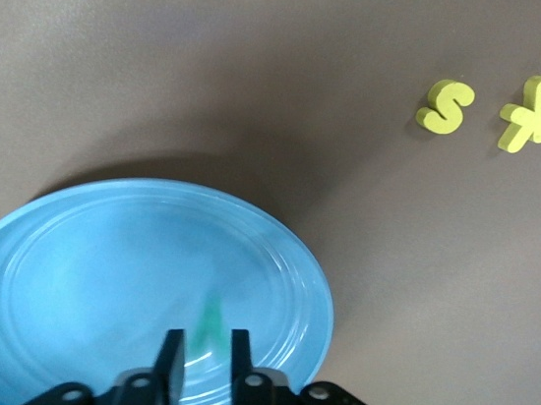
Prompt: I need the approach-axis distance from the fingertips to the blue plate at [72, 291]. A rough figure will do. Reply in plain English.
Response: Ignoring sideways offset, the blue plate at [72, 291] is ahead of the fingertips along the tool axis by 0.04 m.

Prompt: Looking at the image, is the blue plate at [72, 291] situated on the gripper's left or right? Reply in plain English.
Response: With respect to the fingers, the blue plate at [72, 291] is located on the left.

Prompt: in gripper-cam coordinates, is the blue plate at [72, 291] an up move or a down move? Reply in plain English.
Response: For pointing at the blue plate at [72, 291], the required shift in the wrist image is up.

